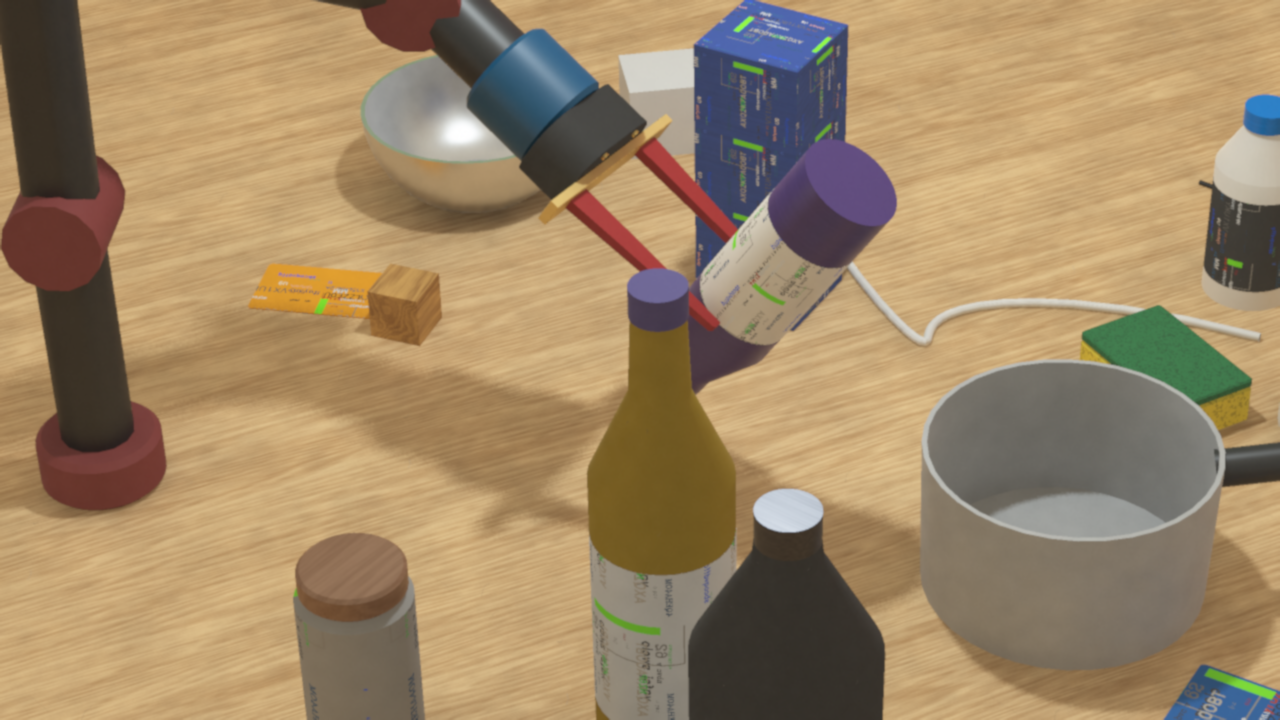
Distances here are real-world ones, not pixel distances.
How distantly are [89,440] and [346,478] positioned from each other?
15.7 centimetres

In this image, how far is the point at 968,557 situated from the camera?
5.262 feet

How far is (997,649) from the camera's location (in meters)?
1.63

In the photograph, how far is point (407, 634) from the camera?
59.06 inches

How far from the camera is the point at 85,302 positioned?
1681 mm

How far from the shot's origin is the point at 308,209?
2.03 meters

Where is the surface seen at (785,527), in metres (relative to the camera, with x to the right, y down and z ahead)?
(0.062, 0.071, 1.231)

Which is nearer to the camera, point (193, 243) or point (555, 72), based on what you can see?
point (555, 72)

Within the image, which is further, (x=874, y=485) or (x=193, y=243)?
(x=193, y=243)

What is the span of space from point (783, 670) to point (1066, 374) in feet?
1.66

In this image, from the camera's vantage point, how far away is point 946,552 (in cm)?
162.2

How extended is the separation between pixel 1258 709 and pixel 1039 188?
546 mm

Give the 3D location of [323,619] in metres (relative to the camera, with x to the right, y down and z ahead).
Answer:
(-0.163, 0.133, 1.482)

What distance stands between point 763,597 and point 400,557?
307 millimetres

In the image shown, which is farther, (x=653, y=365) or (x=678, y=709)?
(x=678, y=709)

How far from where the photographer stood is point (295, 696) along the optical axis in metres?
1.61

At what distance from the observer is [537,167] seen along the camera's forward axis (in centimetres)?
165.3

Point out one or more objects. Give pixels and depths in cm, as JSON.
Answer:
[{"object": "cube", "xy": [662, 93], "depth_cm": 204.5}]
